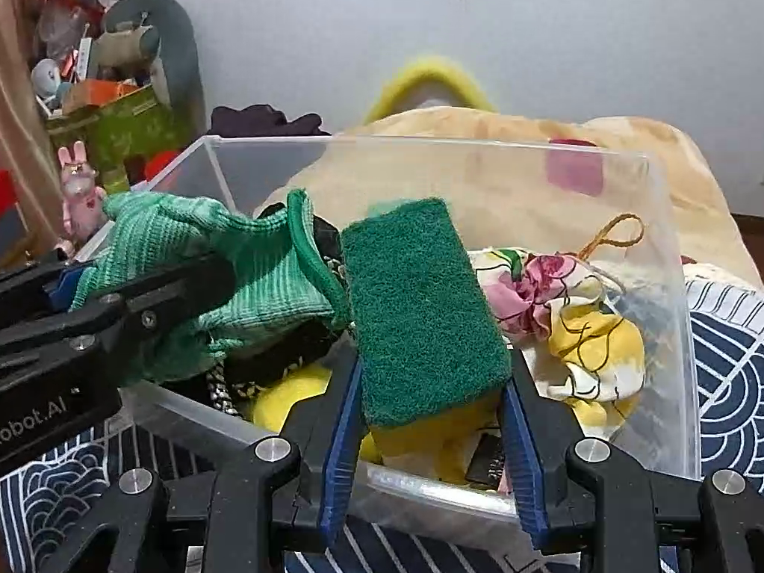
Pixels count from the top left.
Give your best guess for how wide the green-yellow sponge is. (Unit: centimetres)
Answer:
3.3 cm.
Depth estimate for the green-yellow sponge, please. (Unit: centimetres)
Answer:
10.7 cm.
